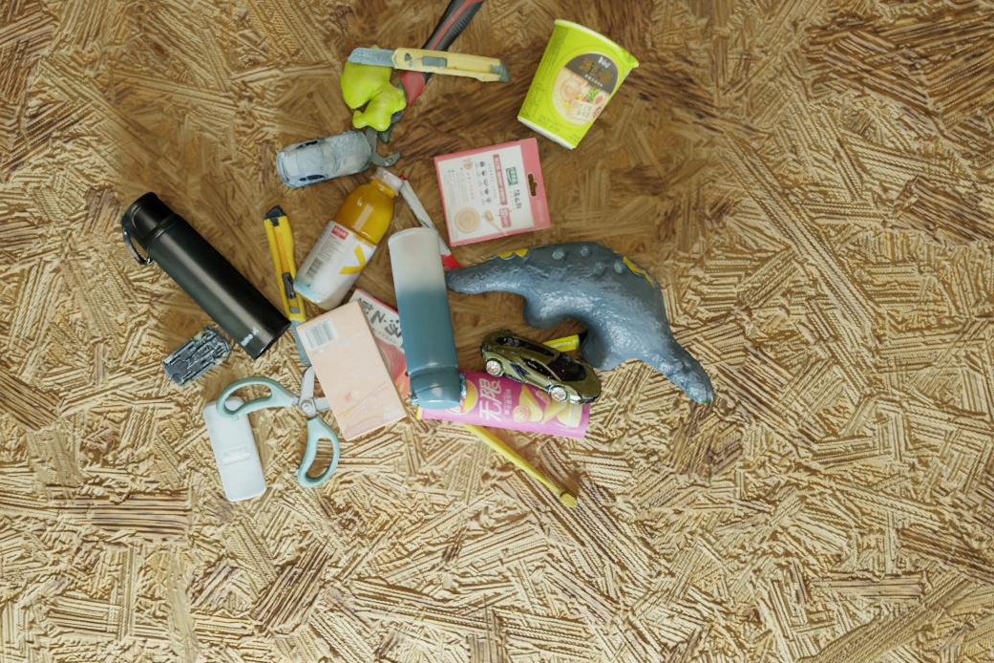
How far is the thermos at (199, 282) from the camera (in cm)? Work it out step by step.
Edges: (125, 210), (276, 340)
Physical size across the view ≈ 25.4 cm
Size in pixels = sqrt((276 - 125)^2 + (340 - 210)^2) = 199 px
Focal length ≈ 880 px
Depth = focal length * physical size / size in pixels = 880 * 25.4 / 199 = 112.3 cm
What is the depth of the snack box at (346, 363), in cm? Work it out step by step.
Edges: (327, 312), (377, 429)
Physical size across the view ≈ 15.8 cm
Size in pixels = sqrt((377 - 327)^2 + (429 - 312)^2) = 127 px
Depth = focal length * physical size / size in pixels = 880 * 15.8 / 127 = 109.5 cm
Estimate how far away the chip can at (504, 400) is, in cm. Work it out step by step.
Edges: (418, 410), (585, 432)
Physical size across the view ≈ 21.2 cm
Size in pixels = sqrt((585 - 418)^2 + (432 - 410)^2) = 168 px
Depth = focal length * physical size / size in pixels = 880 * 21.2 / 168 = 111.0 cm
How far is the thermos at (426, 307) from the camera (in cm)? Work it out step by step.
Edges: (409, 228), (441, 409)
Physical size across the view ≈ 22.3 cm
Size in pixels = sqrt((441 - 409)^2 + (409 - 228)^2) = 184 px
Depth = focal length * physical size / size in pixels = 880 * 22.3 / 184 = 106.7 cm
